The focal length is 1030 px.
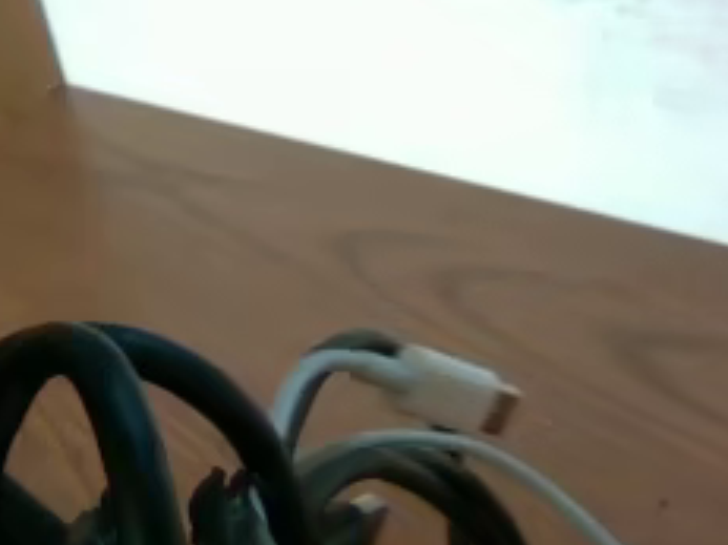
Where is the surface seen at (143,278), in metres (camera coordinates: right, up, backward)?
(-0.148, -0.005, -0.673)

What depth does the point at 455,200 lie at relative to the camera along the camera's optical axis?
27.59 inches

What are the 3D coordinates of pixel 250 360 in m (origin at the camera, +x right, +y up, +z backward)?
(-0.065, -0.050, -0.579)

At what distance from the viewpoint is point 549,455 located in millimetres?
489

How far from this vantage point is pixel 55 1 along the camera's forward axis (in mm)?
1000

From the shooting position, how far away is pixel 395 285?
0.626 metres

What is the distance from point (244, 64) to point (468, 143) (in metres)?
0.223

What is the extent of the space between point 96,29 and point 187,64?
0.144 metres

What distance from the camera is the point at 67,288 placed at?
0.681 meters

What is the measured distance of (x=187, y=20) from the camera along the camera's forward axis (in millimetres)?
854

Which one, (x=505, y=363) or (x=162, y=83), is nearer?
(x=505, y=363)

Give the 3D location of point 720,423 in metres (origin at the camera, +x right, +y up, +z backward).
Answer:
(0.151, -0.065, -0.493)

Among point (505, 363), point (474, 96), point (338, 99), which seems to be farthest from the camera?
point (338, 99)

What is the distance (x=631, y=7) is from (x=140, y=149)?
44.1 centimetres

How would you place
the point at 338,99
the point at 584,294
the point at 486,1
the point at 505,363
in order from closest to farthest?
1. the point at 505,363
2. the point at 584,294
3. the point at 486,1
4. the point at 338,99

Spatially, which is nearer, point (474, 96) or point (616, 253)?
point (616, 253)

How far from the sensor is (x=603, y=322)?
566 millimetres

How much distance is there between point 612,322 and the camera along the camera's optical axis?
564 mm

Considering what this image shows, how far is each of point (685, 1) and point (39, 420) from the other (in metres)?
0.406

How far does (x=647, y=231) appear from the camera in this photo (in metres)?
0.633

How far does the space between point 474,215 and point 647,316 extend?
148 millimetres

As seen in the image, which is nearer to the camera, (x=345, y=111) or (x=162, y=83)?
(x=345, y=111)

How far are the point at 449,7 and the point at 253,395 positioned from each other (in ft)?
0.914
